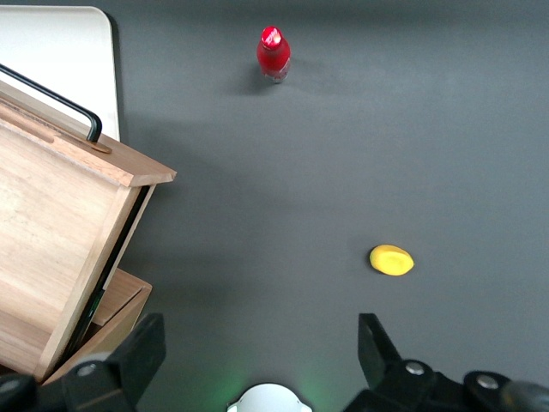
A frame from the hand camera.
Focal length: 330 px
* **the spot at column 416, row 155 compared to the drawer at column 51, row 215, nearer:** drawer at column 51, row 215
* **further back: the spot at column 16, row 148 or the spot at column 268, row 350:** spot at column 268, row 350
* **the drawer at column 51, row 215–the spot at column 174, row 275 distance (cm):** 28.7
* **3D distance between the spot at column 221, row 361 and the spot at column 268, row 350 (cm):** 10.6
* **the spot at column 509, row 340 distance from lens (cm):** 70.9
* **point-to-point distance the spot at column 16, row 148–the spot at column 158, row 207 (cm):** 26.2
